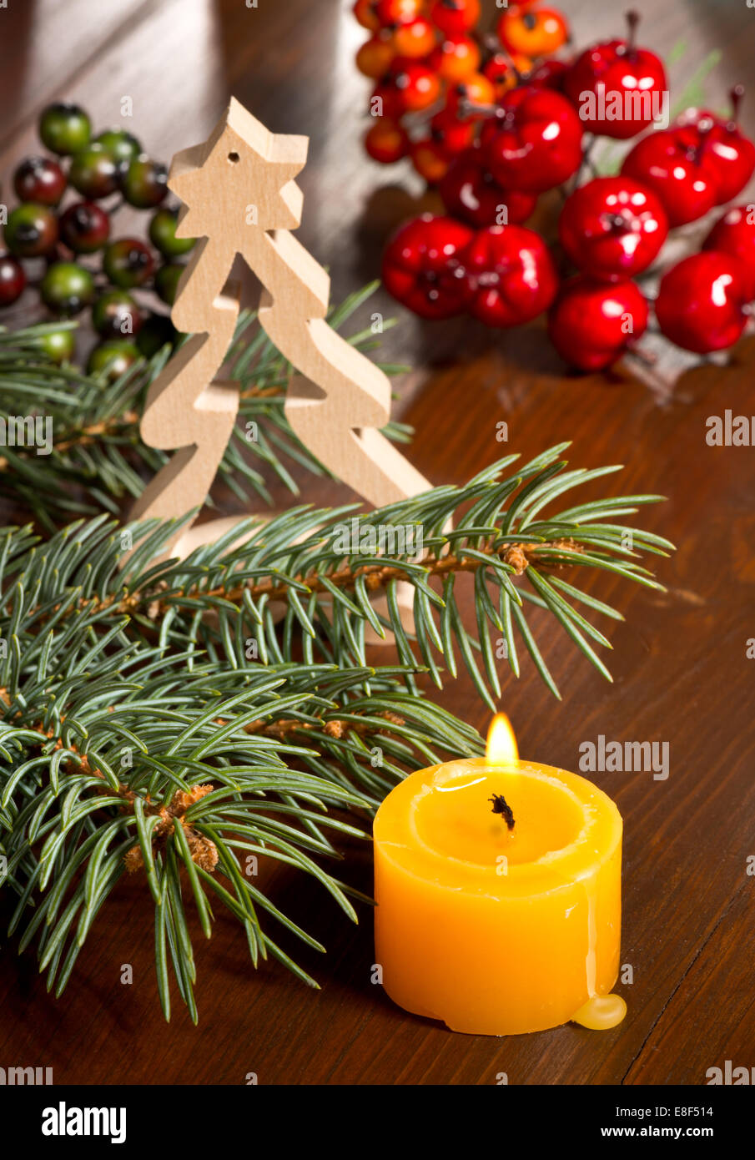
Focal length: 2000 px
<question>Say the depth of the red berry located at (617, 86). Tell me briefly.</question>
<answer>Roughly 432 mm.</answer>
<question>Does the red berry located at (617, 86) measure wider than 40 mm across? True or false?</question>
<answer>false</answer>
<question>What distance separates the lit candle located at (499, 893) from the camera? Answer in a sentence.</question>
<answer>The lit candle located at (499, 893) sits about 280 mm away.</answer>
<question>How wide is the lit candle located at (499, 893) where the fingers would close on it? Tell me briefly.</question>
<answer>About 36 mm across.</answer>
